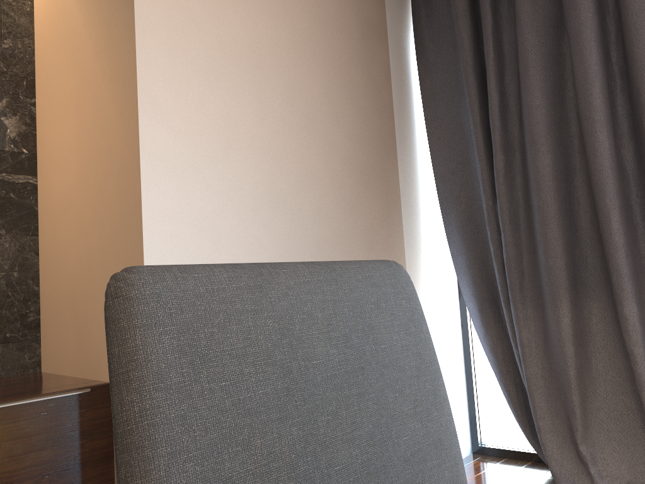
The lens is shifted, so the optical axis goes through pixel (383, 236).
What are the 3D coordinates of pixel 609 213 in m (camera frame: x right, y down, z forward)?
(0.92, -0.09, 2.25)

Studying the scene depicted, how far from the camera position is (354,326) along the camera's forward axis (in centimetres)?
58

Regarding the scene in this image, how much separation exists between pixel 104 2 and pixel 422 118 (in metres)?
1.60

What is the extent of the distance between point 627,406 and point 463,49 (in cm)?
180

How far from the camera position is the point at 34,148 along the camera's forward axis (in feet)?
7.66

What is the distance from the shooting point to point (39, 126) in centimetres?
232

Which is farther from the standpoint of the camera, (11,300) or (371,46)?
(371,46)

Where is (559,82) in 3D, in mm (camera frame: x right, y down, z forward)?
(807, -703, 2535)

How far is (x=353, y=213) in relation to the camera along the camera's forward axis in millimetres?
2433

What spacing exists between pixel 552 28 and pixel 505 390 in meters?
1.72

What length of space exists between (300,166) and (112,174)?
69 centimetres

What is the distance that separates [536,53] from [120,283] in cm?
244

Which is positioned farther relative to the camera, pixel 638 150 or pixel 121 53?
pixel 638 150

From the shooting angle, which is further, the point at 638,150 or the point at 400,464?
the point at 638,150

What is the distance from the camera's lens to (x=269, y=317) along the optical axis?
510 millimetres

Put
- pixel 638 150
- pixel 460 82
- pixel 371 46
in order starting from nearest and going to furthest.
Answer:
1. pixel 638 150
2. pixel 371 46
3. pixel 460 82

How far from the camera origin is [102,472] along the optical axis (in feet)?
5.71

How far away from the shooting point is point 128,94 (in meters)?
1.73

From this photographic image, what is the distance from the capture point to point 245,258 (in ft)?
6.37

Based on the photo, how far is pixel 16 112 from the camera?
7.55 feet

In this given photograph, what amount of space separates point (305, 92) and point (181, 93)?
59 centimetres

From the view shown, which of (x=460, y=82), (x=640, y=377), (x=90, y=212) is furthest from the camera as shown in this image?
(x=460, y=82)

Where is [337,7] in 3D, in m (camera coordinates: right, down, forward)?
(-0.21, -1.04, 2.51)
